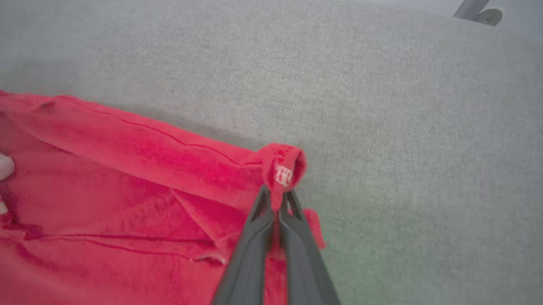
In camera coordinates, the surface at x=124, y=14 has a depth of 27.0 centimetres.
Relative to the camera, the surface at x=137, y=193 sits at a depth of 17.2 centimetres.
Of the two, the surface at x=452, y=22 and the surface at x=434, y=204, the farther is the surface at x=452, y=22.
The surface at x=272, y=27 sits 23.5 centimetres from the camera.
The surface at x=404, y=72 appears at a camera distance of 20.5 centimetres.
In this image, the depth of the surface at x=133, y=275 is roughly 14.7 centimetres.
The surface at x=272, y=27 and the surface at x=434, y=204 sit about 23.5 centimetres from each other.
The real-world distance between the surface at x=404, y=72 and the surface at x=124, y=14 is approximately 35.5 centimetres.
